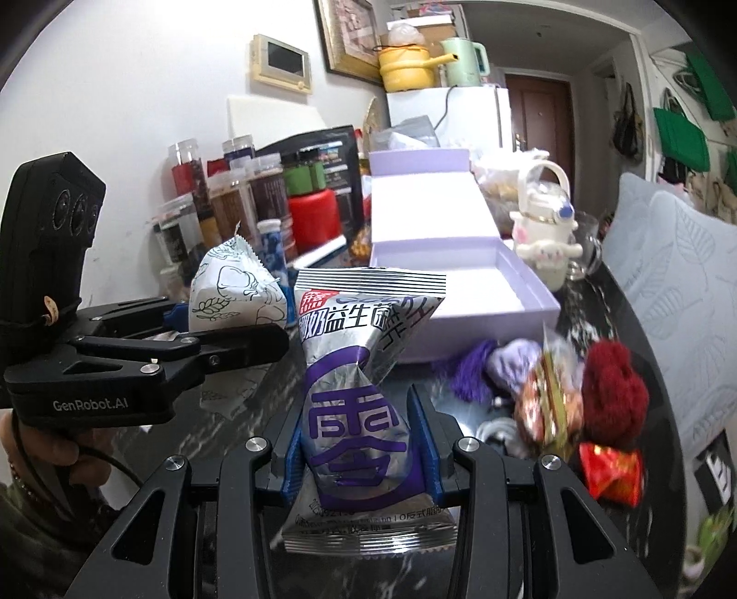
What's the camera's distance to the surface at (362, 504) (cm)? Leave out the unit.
7.7
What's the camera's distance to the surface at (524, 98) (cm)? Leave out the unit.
240.9
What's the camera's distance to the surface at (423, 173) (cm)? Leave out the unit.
55.8
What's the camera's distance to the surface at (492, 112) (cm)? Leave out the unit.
81.8
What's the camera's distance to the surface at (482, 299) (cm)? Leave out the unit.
38.5
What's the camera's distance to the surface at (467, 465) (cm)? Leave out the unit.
7.0
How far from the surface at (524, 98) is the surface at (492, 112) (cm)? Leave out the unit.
300.3
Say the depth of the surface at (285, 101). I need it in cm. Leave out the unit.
58.8
